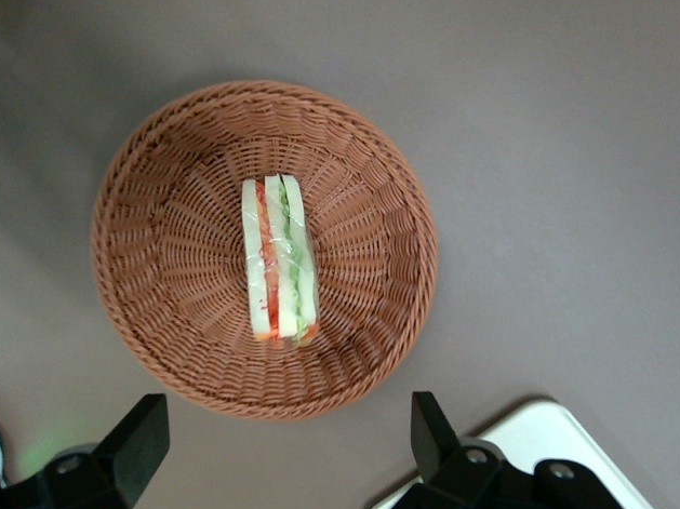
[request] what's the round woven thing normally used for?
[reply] holding or serving food and other small items
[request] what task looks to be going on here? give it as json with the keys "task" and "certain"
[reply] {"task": "probably picking up a sandwich from a basket or having just placed it there", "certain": false}
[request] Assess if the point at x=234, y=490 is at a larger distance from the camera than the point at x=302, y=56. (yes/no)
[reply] yes
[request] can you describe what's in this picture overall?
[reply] a round, reddish-brown woven basket sits on a plain grey surface with a wrapped sandwich inside it. two black gripper fingers poke in from the bottom edge, and part of a white object with a rounded corner shows at the lower right.
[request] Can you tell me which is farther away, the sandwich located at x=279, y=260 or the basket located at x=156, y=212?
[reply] Of the sandwich located at x=279, y=260 and the basket located at x=156, y=212, the one sitting further away is the basket.
